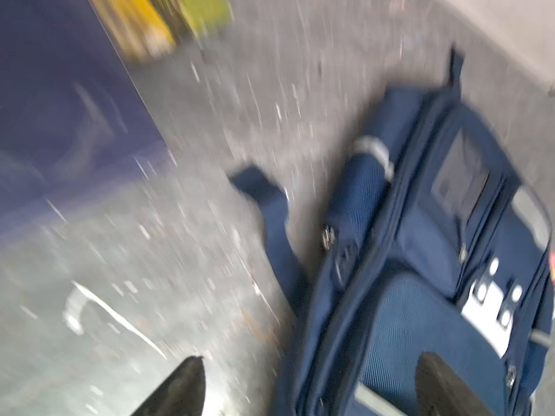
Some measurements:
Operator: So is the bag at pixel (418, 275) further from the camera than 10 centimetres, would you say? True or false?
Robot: True.
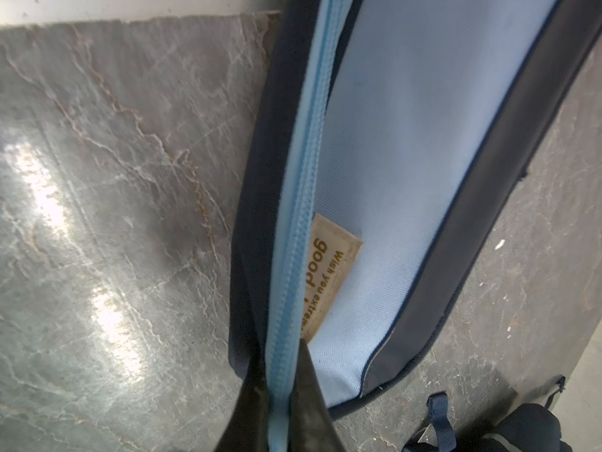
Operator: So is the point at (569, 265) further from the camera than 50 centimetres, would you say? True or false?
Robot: False.
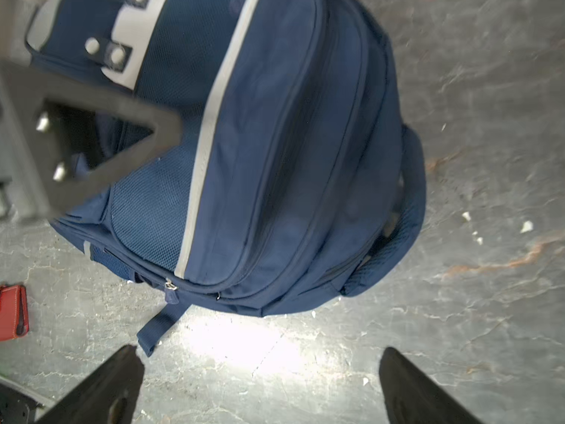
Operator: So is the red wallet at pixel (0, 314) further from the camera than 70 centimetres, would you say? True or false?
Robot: False.
